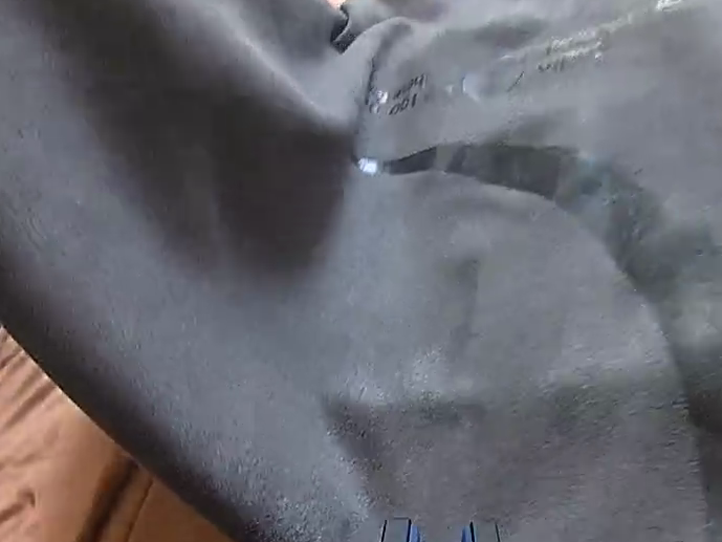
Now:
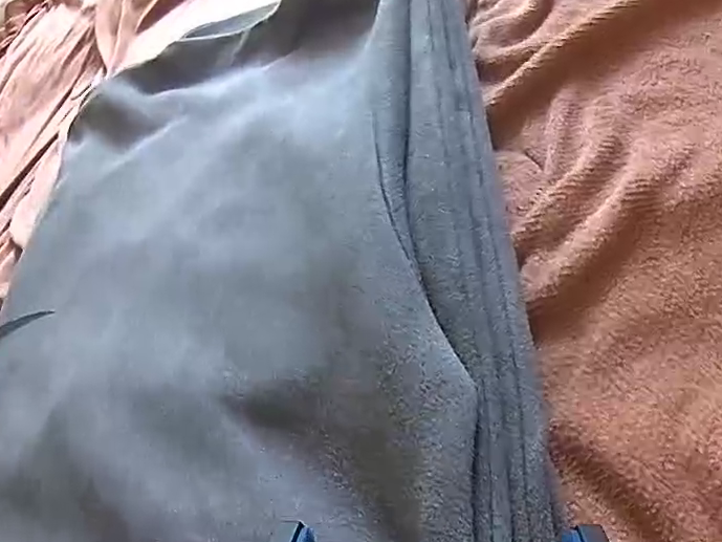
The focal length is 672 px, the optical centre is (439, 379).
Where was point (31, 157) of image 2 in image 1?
[352, 1]
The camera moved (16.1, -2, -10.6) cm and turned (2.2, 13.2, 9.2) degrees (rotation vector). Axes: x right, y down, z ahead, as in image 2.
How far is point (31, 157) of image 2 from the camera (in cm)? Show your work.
Same point in image 1: (352, 1)
Lens distortion: too large to triangulate
Depth ≈ 45.0 cm
